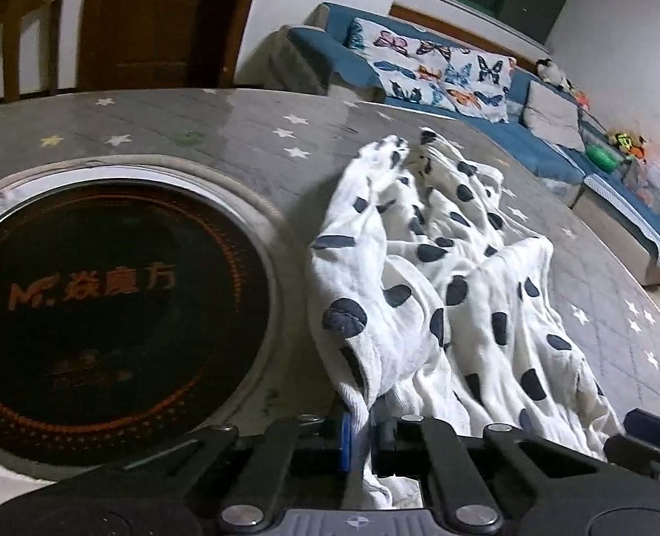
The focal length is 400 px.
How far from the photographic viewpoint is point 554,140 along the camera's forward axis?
8.153 ft

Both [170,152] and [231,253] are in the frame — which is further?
[170,152]

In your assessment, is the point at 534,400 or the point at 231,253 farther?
the point at 231,253

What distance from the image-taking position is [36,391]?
153 millimetres

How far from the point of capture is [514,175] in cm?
55.1

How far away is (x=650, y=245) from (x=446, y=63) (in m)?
1.673

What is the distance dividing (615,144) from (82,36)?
372.6 centimetres

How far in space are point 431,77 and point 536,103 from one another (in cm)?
101.2

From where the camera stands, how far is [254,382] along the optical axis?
197 millimetres

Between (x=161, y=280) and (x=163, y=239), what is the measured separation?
0.039m

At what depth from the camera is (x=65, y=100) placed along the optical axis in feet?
1.224

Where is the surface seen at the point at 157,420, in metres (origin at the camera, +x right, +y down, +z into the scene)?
(-0.083, 0.070, 0.167)

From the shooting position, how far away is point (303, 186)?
0.345 metres

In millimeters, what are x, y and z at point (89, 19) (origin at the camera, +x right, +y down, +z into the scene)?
(-1282, -1329, 1502)

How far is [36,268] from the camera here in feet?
0.674

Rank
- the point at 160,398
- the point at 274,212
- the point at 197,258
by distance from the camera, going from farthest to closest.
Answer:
the point at 274,212, the point at 197,258, the point at 160,398

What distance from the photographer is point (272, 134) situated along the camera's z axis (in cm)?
40.8

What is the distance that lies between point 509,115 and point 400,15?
3.472ft

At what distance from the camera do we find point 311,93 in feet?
4.842

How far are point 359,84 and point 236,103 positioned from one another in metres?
1.067

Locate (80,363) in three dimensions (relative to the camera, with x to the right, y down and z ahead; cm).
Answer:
(-13.1, 4.6, 17.3)

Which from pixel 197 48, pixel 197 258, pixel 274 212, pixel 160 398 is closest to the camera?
pixel 160 398

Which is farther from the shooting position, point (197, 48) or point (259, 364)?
point (197, 48)
